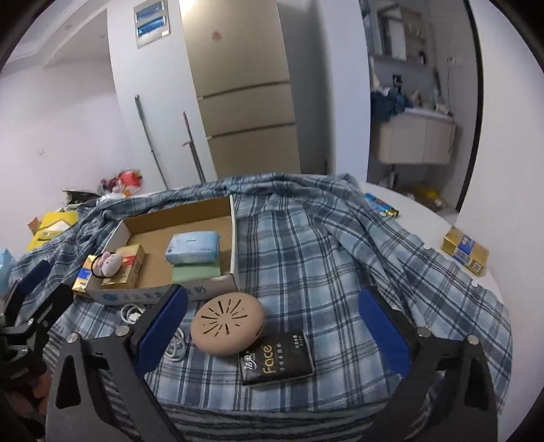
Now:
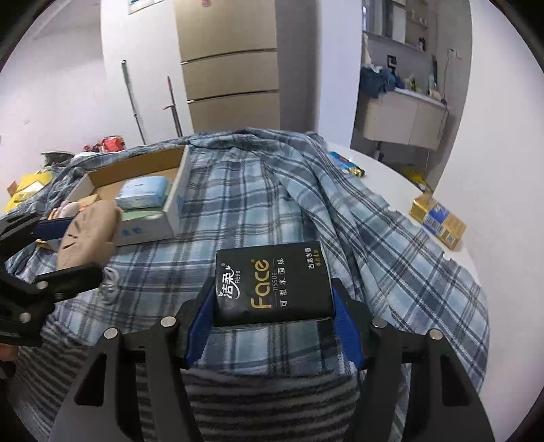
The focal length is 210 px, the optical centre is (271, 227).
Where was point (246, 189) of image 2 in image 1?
[298, 240]
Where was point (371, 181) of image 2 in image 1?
[404, 220]
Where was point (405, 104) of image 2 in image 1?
[415, 123]
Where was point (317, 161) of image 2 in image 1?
[362, 211]
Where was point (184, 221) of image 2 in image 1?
[244, 276]
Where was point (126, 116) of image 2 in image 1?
[143, 152]
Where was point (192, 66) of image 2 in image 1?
[208, 102]
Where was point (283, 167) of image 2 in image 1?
[331, 218]
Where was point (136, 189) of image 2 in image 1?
[188, 245]
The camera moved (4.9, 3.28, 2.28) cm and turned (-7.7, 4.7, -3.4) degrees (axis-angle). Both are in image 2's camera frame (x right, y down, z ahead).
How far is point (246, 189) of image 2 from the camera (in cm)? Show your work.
Same point in image 1: (298, 240)
Lens distortion: small
Without the rotation = (298, 240) rotated by (7.7, -4.7, 3.4) degrees = (281, 213)
Shift in x = 281 - 246 = 35 px
Pixels from centre = 281 - 271 = 10 px
Depth = (focal length * move right - pixels from centre * move ahead) / shift = (210 * 4.9 - 10 * 2.28) / 35 = (1029 - 22.8) / 35 = 1006.2 / 35 = 28.7 cm
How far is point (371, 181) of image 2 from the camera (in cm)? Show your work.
Same point in image 1: (404, 220)
Lens distortion: too large to triangulate
Depth by eye: about 30.6 cm
